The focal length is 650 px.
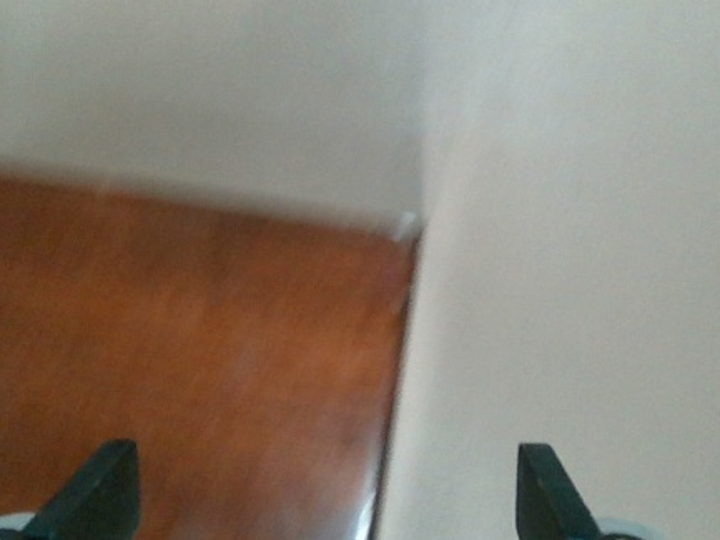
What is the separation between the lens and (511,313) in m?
0.425

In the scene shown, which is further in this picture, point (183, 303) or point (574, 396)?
point (574, 396)

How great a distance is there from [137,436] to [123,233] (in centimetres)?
7.1

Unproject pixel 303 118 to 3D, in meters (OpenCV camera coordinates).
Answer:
(-0.039, -0.104, 0.437)

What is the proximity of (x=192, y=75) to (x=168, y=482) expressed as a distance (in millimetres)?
306

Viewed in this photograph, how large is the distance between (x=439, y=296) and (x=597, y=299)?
0.103m

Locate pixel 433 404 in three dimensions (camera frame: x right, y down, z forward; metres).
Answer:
(0.048, 0.088, 0.430)

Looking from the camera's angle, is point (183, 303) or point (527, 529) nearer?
point (527, 529)

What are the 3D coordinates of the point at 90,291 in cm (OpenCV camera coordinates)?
(-9.5, 0.7, 23.0)

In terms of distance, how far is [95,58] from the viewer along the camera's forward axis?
1.478ft

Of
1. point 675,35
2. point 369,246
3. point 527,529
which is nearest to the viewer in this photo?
point 527,529

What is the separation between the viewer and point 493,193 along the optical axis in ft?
1.396

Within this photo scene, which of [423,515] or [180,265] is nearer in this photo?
[180,265]

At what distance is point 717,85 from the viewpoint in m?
0.411

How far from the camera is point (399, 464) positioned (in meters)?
0.432

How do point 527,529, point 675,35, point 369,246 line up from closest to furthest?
point 527,529, point 369,246, point 675,35

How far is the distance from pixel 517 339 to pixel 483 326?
0.024m

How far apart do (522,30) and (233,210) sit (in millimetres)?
287

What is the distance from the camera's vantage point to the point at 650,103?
415 mm

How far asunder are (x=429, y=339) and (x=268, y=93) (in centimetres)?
20.0

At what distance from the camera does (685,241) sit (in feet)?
1.359

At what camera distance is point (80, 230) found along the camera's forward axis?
23.0 centimetres

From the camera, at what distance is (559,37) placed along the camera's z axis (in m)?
0.421
